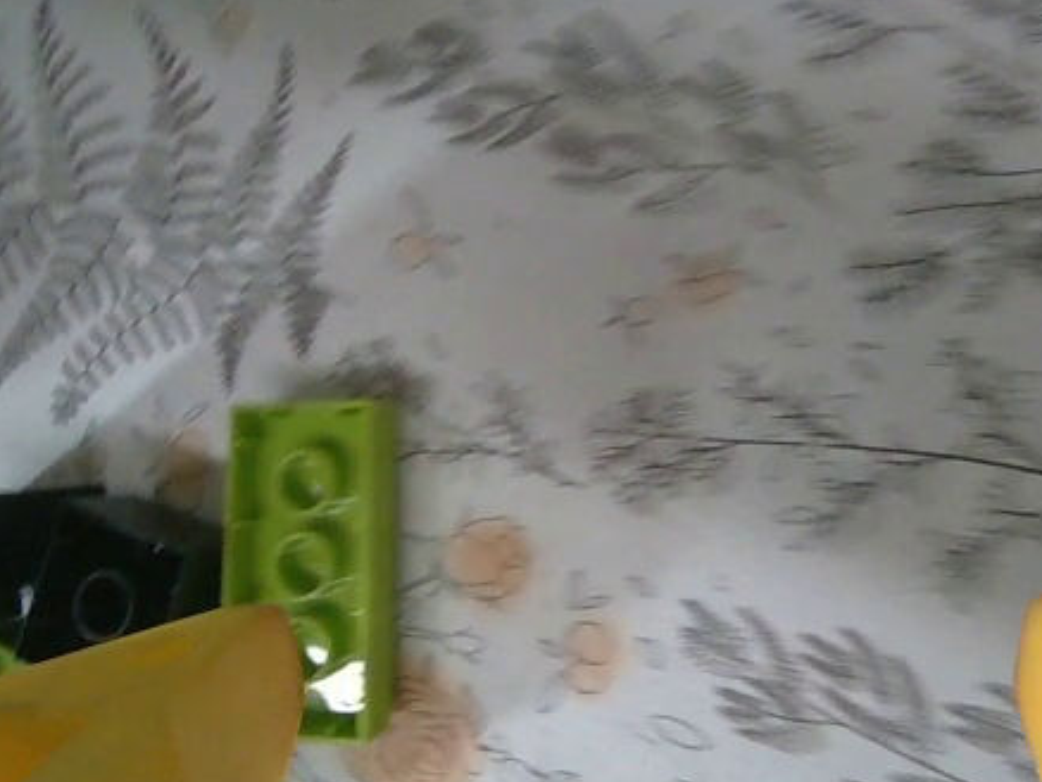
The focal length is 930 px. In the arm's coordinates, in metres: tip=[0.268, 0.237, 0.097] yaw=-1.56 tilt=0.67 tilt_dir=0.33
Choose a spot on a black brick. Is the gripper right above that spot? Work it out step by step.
Black brick: pixel (93, 590)
Where the gripper would land: (760, 566)
Gap right in the image ≈ -0.125 m
Gap up in the image ≈ -0.004 m
Image right, in the arm's axes = (cos(yaw), sin(yaw)) = (cos(-1.56), sin(-1.56)) = (0.011, -1.000)
Image up, in the arm's axes = (-sin(yaw), cos(yaw)) = (1.000, 0.011)
Move = gap right × image right + gap up × image up = -0.125 × (0.011, -1.000) + (-0.004) × (1.000, 0.011) = (-0.005, 0.125) m
New position = tip + move = (0.268, 0.237) + (-0.005, 0.125) = (0.263, 0.362) m
Distance to move = √((-0.005)² + 0.125²) = 0.125 m
Lined up (within 0.02 m)? 0.125 ≥ 0.02, so no
